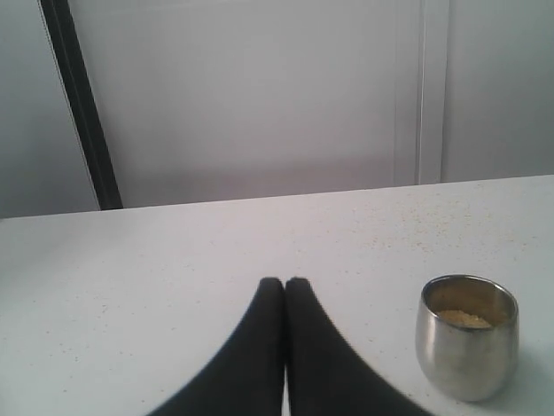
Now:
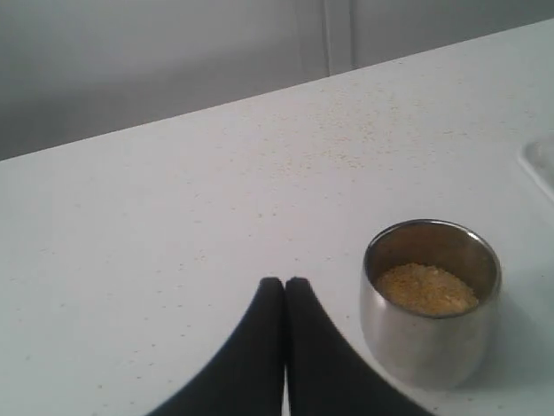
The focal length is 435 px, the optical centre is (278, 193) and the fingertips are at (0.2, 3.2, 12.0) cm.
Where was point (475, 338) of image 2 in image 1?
[493, 353]
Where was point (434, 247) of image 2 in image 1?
[475, 300]
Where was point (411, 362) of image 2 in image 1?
[448, 367]
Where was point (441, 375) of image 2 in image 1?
[469, 383]
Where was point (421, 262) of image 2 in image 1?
[466, 311]
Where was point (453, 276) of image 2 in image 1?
[488, 324]
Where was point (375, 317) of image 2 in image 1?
[428, 339]
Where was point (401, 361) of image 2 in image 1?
[441, 368]
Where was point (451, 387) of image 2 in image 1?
[478, 399]
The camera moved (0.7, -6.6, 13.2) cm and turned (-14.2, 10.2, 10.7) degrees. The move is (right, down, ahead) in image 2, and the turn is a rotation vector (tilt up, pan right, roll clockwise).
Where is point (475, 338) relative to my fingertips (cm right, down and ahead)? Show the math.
Same point in image 1: (493, 353)
Lens distortion: small
With the camera's turn undone = (493, 353) rotated by (14.2, -10.2, -10.7) degrees = (410, 202)
Disparity in y = 202 − 338 = -136 px
Pixels from centre = 202 − 193 = 9 px
Depth = (focal length × move down − pixels from centre × move ahead) / disparity = (435 × (-6.6) − 9 × 13.2) / (-136) = (-2871 − 118.8) / (-136) = -2989.8 / (-136) = 22.0 cm
Right of the camera = (x − centre x) × depth / focal length = (475 − 278) × 22.0 / 435 = 10.0 cm
Down from the camera = (y − centre y) × depth / focal length = (338 − 193) × 22.0 / 435 = 7.3 cm
From the fingertips = (right, down, depth) − fingertips = (10.0, 7.3, 22.0) − (0.2, 3.2, 12.0) = (9.8, 4.1, 10.0) cm
Is that point where the fingertips would close? no
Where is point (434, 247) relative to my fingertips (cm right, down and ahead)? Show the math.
Same point in image 1: (475, 300)
Lens distortion: small
With the camera's turn undone = (475, 300) rotated by (14.2, -10.2, -10.7) degrees = (390, 159)
Disparity in y = 159 − 247 = -88 px
Pixels from centre = 159 − 193 = -34 px
Depth = (focal length × move down − pixels from centre × move ahead) / disparity = (435 × (-6.6) − (-34) × 13.2) / (-88) = (-2871 − (-448.8)) / (-88) = -2422.2 / (-88) = 27.5 cm
Right of the camera = (x − centre x) × depth / focal length = (434 − 278) × 27.5 / 435 = 9.9 cm
Down from the camera = (y − centre y) × depth / focal length = (247 − 193) × 27.5 / 435 = 3.4 cm
From the fingertips = (right, down, depth) − fingertips = (9.9, 3.4, 27.5) − (0.2, 3.2, 12.0) = (9.7, 0.2, 15.5) cm
Is that point where the fingertips would close? no
